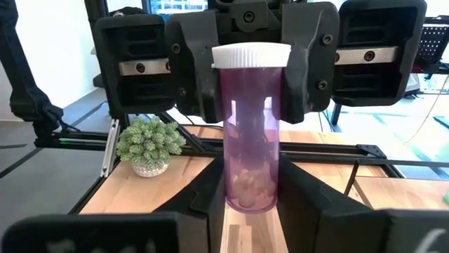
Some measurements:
<question>Is less or more of the potted plant found on the photo's right half than on its left half?</question>
<answer>Less.</answer>
<question>Turn this picture upside down. Is the potted plant then on the right or left of the pink bottle at 250,62?</question>
<answer>Right.</answer>
<question>If the true camera distance of the potted plant were mistakenly recorded as the distance of the pink bottle at 250,62, would the recorded value for the pink bottle at 250,62 be too high or too low?</question>
<answer>Too high.</answer>
<question>If the image is revealed gradually from the bottom up, which of the potted plant or the pink bottle at 250,62 appears first?</question>
<answer>The potted plant.</answer>
